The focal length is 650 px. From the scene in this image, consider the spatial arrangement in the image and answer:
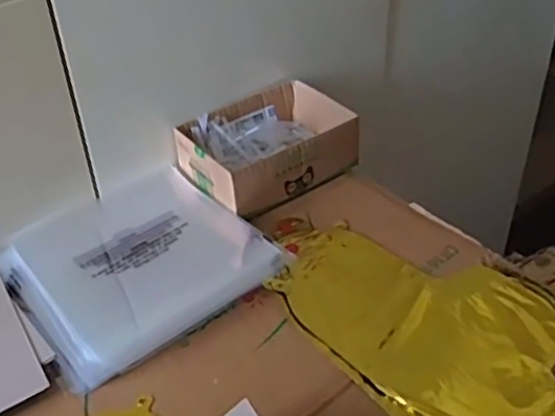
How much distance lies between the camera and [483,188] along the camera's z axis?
1.53 m

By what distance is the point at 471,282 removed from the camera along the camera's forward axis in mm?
647

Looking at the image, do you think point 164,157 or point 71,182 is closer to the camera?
point 71,182

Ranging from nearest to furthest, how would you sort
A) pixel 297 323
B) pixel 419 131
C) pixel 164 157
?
1. pixel 297 323
2. pixel 164 157
3. pixel 419 131

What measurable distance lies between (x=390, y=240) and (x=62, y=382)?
354 mm

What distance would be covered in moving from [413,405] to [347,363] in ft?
0.21

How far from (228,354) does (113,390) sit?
102 millimetres

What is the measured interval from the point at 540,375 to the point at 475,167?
3.287ft

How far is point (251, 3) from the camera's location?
0.79m

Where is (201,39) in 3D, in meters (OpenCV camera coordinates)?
(-0.093, -0.207, 0.771)

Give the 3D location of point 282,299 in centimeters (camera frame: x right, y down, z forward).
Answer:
(0.5, 8.6, 63.9)

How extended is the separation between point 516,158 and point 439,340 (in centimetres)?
97.8

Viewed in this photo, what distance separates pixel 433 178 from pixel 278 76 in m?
0.82

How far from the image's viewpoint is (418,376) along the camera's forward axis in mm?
566

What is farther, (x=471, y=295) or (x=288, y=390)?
(x=471, y=295)

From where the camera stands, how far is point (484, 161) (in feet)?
4.92

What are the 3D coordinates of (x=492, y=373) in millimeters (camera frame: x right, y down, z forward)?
(184, 139, 572)

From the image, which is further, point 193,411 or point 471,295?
point 471,295

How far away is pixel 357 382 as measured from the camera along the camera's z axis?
566 millimetres

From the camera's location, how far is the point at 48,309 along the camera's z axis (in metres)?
0.61

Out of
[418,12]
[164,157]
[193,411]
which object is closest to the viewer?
[193,411]

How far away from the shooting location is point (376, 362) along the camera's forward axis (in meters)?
0.57

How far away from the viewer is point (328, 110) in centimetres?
80.2
